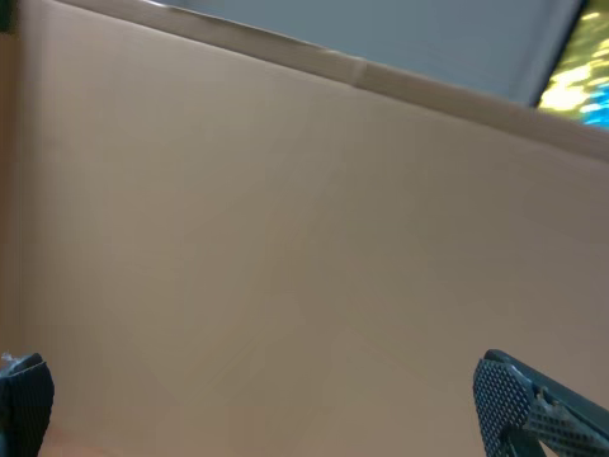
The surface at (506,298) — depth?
0.575 metres.
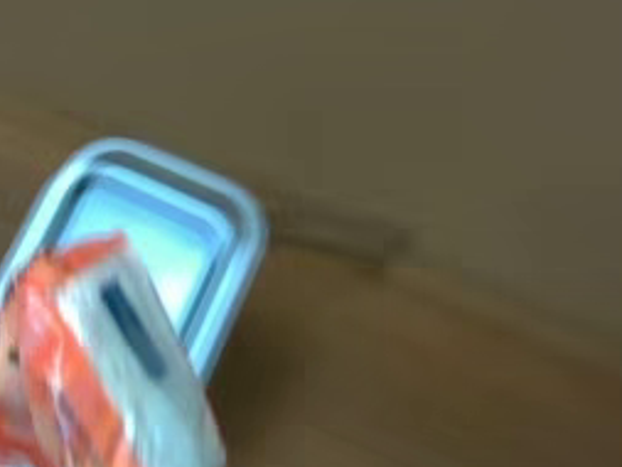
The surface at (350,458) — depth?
0.411 metres.
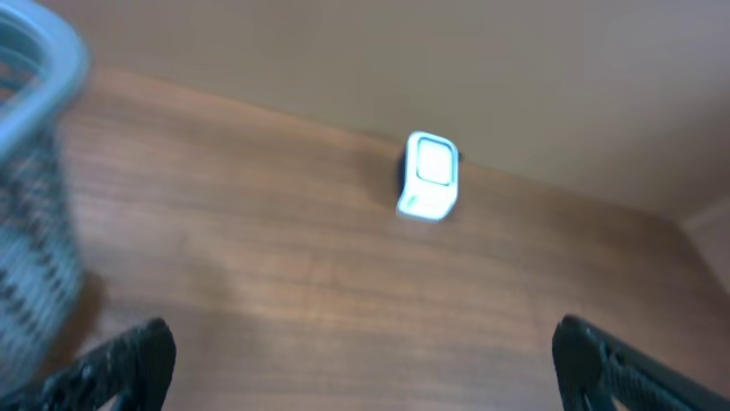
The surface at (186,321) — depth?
0.419 metres.
